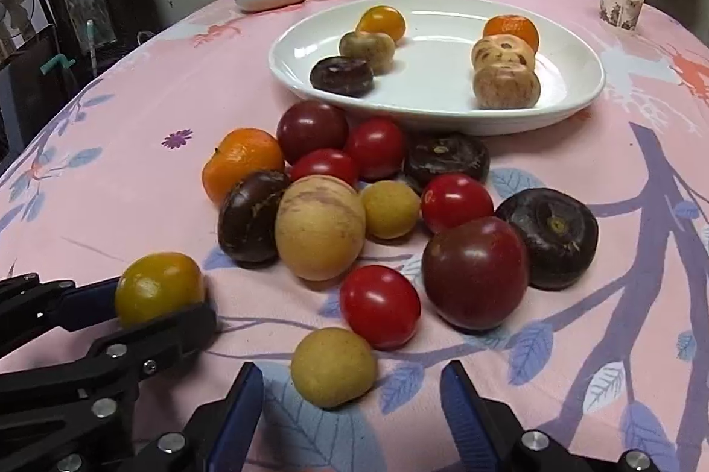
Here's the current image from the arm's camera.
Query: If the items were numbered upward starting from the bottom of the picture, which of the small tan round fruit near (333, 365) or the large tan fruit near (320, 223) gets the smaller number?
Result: The small tan round fruit
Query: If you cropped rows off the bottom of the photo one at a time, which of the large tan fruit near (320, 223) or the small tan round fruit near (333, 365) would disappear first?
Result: The small tan round fruit
